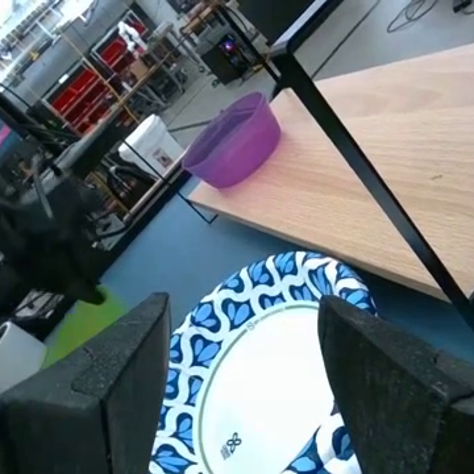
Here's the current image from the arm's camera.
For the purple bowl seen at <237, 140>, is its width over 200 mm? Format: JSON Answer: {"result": false}
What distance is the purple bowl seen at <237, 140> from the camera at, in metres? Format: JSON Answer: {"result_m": 0.449}
